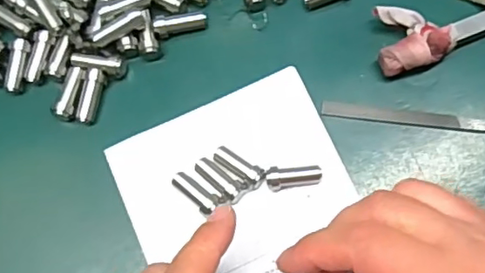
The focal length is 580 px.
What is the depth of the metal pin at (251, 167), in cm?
27.8
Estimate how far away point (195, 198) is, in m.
0.272
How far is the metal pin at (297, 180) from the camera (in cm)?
27.9
